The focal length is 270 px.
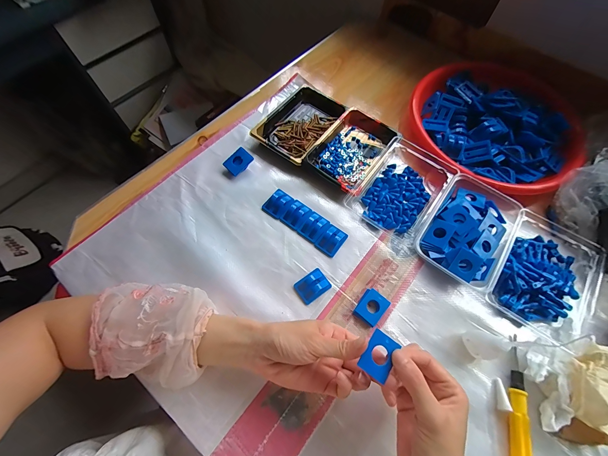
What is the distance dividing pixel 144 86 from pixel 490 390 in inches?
52.21

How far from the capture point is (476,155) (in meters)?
0.454

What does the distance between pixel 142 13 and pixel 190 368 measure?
3.645 ft

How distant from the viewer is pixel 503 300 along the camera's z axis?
1.209 feet

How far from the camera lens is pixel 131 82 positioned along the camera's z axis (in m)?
1.028

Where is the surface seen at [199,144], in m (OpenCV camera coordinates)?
(-0.186, -0.148, 0.477)

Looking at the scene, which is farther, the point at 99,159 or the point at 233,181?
the point at 99,159

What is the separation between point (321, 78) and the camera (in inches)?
22.47

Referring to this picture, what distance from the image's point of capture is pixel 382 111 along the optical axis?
533 millimetres

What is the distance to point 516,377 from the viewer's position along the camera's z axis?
33.3cm

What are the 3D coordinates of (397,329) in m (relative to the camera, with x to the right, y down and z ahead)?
(0.125, 0.136, 0.358)

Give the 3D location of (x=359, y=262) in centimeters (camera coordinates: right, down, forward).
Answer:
(8.3, 5.2, 39.7)

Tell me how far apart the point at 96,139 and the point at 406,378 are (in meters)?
1.528

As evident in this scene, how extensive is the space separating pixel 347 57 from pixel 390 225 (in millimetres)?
421

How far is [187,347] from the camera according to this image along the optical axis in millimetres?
278

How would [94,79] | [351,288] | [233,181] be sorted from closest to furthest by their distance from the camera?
[351,288]
[233,181]
[94,79]

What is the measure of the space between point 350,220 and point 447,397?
250 millimetres

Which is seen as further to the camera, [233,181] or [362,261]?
[233,181]

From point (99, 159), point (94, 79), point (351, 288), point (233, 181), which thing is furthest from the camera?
point (99, 159)

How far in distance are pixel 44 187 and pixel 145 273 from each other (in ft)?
4.807

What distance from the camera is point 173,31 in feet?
3.180

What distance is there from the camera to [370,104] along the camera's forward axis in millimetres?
542
